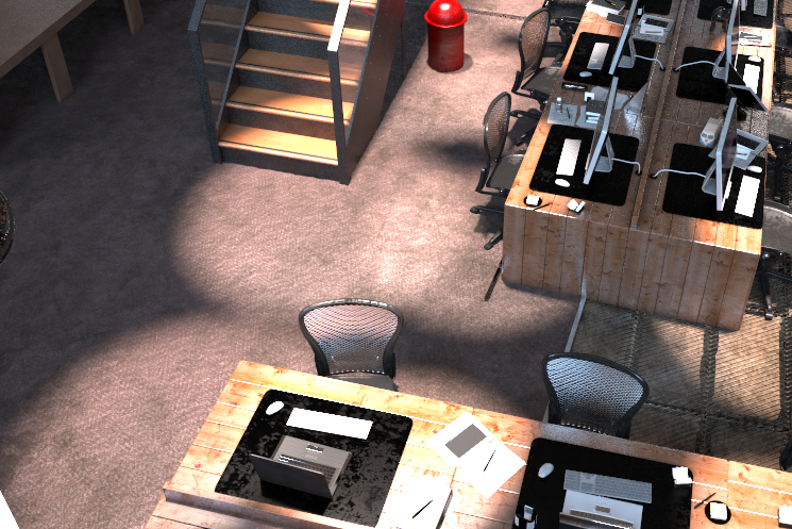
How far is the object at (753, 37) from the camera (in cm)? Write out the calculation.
Opposite edges: (738, 33), (774, 36)
Actual size ≈ 32.8 cm
Apparent size = √((774 − 738)² + (36 − 33)²) = 36 px
Focal length ≈ 940 px
Distance from the camera = focal length × actual size ÷ apparent size = 940 × 32.8 ÷ 36 = 856.4 cm
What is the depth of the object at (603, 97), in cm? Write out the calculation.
Opposite edges: (591, 89), (625, 103)
Actual size ≈ 30.1 cm
Apparent size = √((625 − 591)² + (103 − 89)²) = 37 px
Distance from the camera = focal length × actual size ÷ apparent size = 940 × 30.1 ÷ 37 = 764.7 cm
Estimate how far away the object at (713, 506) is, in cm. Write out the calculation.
Opposite edges: (703, 498), (727, 522)
Actual size ≈ 16.9 cm
Apparent size = √((727 − 703)² + (522 − 498)²) = 34 px
Distance from the camera = focal length × actual size ÷ apparent size = 940 × 16.9 ÷ 34 = 467.2 cm
